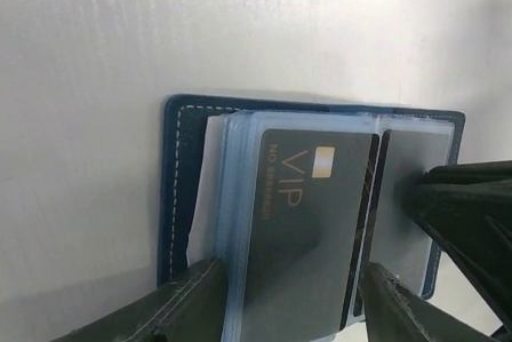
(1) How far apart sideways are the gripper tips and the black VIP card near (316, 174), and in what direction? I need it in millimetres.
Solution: 9 mm right.
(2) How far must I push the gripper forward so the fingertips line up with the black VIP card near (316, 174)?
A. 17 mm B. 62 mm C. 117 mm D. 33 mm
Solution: D
